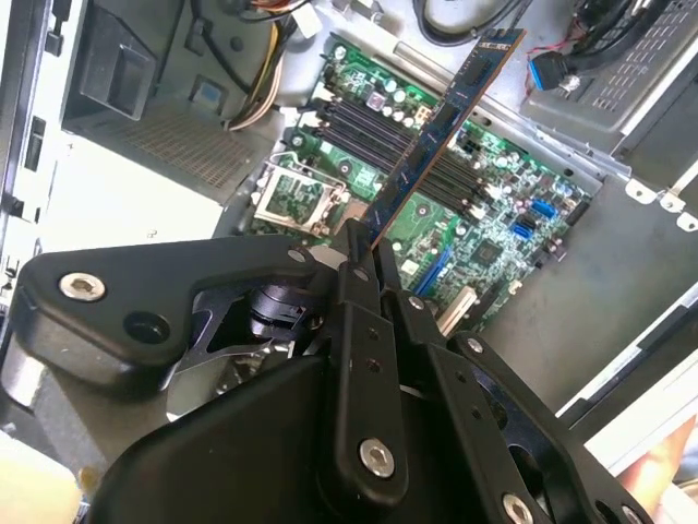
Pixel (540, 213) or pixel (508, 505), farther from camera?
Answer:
pixel (540, 213)
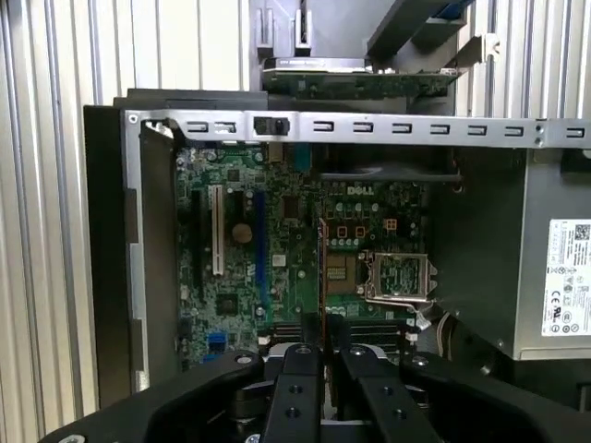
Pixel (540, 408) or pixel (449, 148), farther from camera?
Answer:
pixel (449, 148)
